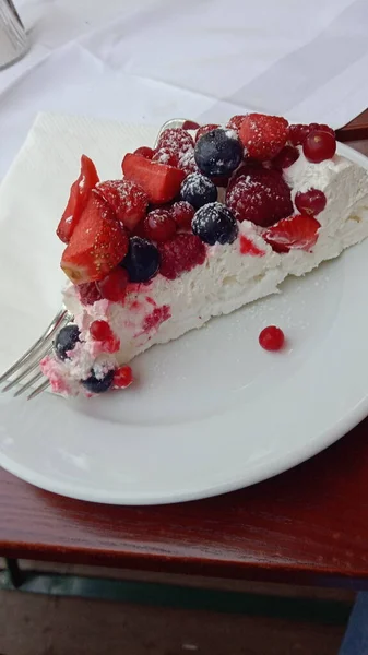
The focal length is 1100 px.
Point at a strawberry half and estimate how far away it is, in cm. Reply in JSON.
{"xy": [95, 243], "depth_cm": 34.4}
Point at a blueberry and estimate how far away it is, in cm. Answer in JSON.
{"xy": [218, 152], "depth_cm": 35.6}
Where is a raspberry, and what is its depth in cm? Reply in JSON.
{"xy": [259, 197], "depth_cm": 36.0}
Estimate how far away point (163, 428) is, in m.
0.33
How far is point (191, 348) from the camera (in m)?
0.36
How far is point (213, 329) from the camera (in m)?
0.37
